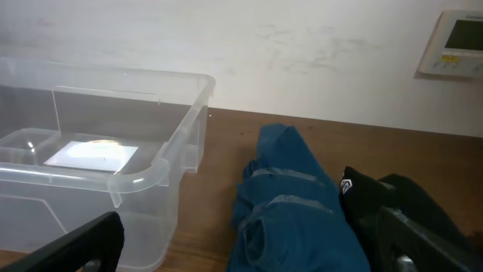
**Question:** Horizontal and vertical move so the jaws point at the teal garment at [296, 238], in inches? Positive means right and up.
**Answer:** (+2, -3)

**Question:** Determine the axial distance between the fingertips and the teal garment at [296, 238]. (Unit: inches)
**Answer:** 3

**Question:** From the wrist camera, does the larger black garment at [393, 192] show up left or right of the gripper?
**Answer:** right

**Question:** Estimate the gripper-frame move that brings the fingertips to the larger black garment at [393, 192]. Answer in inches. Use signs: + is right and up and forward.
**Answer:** (+8, -5, +7)

